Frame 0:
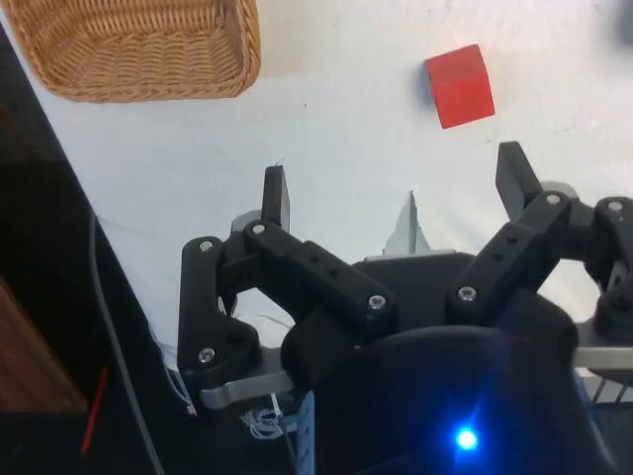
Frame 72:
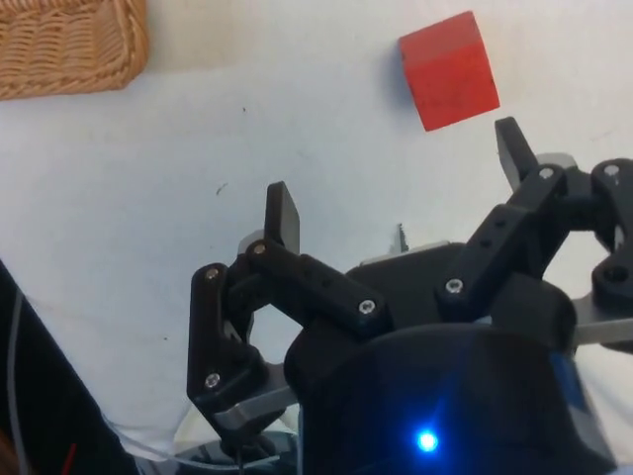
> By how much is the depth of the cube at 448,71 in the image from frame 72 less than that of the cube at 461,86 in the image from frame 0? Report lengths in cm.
16.5 cm
